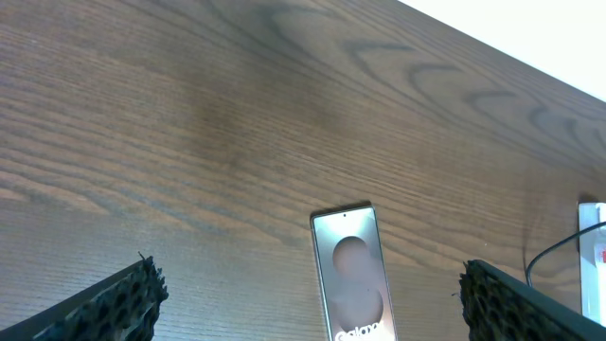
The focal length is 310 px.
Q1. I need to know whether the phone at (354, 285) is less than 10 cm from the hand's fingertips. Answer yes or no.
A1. no

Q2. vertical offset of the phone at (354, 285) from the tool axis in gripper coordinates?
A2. 19.0 cm down

